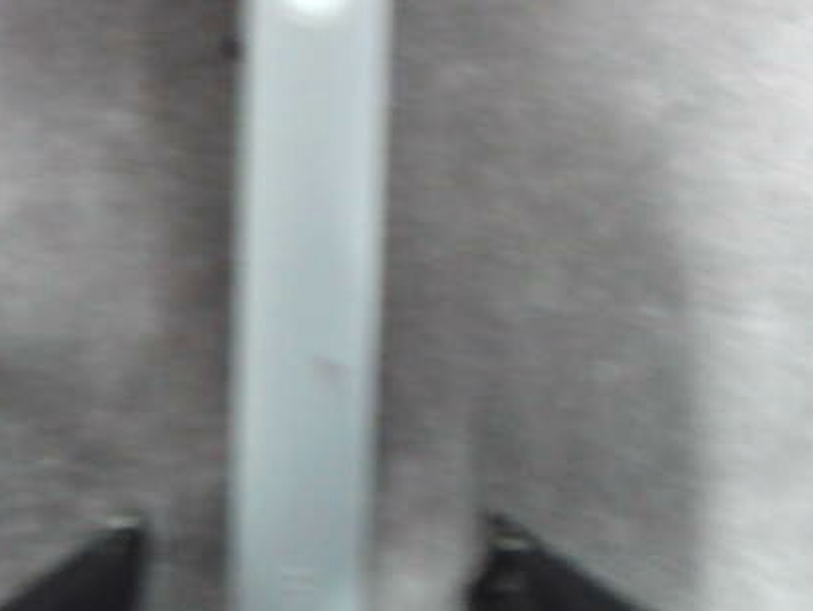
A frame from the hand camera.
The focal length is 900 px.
(1) distance from camera to the grey handle at (302, 387)? In cm, please. Tell me briefly.
Solution: I'd estimate 12 cm.
